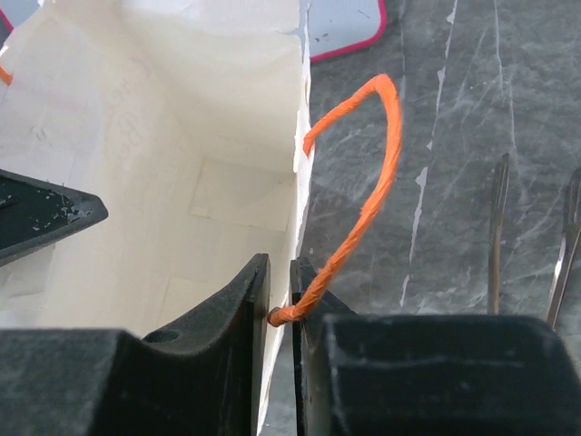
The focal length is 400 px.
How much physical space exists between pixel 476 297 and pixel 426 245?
6.4 centimetres

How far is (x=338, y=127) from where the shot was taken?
0.448 meters

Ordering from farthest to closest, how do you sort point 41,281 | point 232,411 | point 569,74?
1. point 569,74
2. point 41,281
3. point 232,411

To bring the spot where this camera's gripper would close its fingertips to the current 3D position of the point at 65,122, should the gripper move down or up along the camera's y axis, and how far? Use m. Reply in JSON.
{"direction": "up", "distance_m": 0.069}

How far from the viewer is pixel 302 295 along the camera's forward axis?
100 mm

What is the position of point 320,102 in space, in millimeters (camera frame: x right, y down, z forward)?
(36, -137, 466)

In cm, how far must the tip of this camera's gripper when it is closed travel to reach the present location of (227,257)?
28.1

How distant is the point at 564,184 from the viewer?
0.356 m

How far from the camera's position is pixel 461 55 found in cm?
42.2

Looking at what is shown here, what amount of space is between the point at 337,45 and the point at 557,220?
287 millimetres

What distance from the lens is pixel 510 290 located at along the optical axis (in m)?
0.348

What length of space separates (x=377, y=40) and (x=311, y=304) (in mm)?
444

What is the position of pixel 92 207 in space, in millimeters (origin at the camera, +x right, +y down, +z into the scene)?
(-95, -5, 189)

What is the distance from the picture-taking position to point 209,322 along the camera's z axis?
0.278 feet

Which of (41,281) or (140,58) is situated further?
(140,58)

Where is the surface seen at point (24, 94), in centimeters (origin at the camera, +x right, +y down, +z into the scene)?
(-13.1, -6.0, 19.2)

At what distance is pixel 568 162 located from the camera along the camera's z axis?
35.9cm

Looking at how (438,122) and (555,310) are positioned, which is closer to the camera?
(555,310)

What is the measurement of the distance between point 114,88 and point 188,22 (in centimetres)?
6.1

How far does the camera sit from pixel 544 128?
374 mm

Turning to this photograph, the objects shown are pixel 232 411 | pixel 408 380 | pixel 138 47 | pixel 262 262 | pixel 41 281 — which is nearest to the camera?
pixel 408 380

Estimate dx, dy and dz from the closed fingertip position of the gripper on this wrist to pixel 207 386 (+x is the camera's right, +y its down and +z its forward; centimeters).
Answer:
(-0.7, 0.5, -9.5)

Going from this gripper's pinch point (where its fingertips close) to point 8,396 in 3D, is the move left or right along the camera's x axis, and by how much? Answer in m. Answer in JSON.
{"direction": "left", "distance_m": 0.018}

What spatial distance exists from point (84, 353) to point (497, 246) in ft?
1.275

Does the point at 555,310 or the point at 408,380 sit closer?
the point at 408,380

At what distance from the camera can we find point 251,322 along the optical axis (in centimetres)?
10.2

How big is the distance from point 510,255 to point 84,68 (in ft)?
1.188
